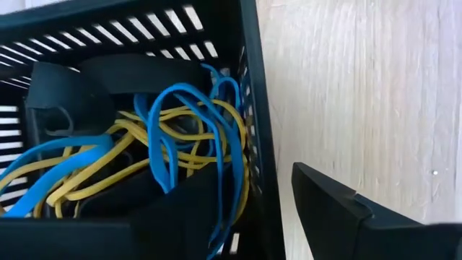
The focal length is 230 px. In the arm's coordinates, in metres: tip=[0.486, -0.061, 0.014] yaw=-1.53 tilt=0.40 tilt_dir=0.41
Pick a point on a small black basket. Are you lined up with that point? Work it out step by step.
Small black basket: at (65, 32)
Going straight down, the gripper lands at: (256, 168)
Offset right in the picture ~ -0.067 m
Offset up in the picture ~ 0.055 m
Picture right, in the arm's axes = (cos(yaw), sin(yaw)) = (cos(-1.53), sin(-1.53)) = (0.041, -0.999)
Picture up, in the arm's axes = (-sin(yaw), cos(yaw)) = (0.999, 0.041)
Move = offset right * picture right + offset up * picture up = -0.067 * (0.041, -0.999) + 0.055 * (0.999, 0.041) = (0.052, 0.069) m
Goal = tip + move = (0.486, -0.061) + (0.052, 0.069) = (0.538, 0.008) m
Length of the move = sqrt(0.052**2 + 0.069**2) = 0.086 m
Lined up (within 0.02 m)? 0.086 >= 0.02, so no
